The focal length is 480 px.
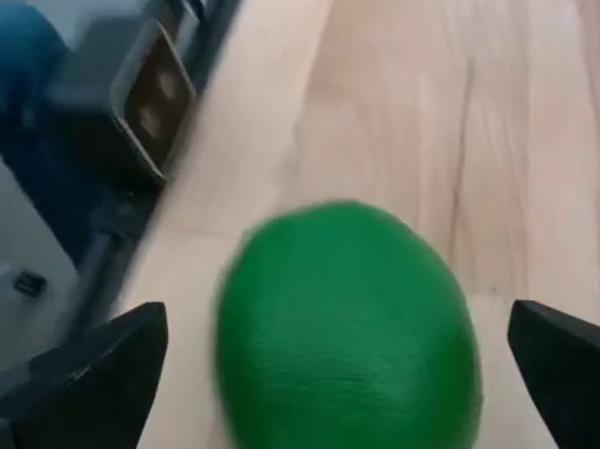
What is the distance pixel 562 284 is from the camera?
164mm

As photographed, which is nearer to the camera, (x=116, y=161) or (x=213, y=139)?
(x=116, y=161)

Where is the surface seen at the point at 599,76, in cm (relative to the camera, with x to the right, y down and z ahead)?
(12.7, -6.3, 20.7)

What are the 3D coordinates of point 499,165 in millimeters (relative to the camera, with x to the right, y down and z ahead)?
(77, -23, 188)

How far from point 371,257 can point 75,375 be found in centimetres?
6.5

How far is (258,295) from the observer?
4.16 inches

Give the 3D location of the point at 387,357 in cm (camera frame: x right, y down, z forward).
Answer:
(1.8, 2.7, 9.7)

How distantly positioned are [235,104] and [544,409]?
16.4 centimetres

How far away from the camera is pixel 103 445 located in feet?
0.253

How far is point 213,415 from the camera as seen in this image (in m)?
0.148

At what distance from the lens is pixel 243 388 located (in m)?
0.097

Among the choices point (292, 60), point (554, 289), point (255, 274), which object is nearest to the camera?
point (255, 274)

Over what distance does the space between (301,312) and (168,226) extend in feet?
0.316

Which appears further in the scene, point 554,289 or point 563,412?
point 554,289

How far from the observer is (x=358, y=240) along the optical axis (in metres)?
0.112

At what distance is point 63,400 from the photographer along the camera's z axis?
66 millimetres

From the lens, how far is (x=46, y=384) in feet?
0.214

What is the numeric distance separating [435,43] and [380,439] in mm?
186

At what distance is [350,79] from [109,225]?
0.119 metres

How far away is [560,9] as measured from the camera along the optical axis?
8.98 inches

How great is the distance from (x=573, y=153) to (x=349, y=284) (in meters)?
0.134

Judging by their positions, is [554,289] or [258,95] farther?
[258,95]

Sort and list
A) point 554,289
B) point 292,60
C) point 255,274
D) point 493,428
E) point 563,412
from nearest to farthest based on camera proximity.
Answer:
1. point 563,412
2. point 255,274
3. point 493,428
4. point 554,289
5. point 292,60
